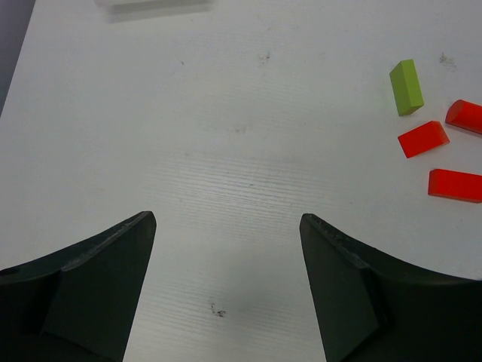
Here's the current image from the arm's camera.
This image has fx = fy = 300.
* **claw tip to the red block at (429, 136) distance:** 247 mm
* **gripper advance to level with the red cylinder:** 153 mm
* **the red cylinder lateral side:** right
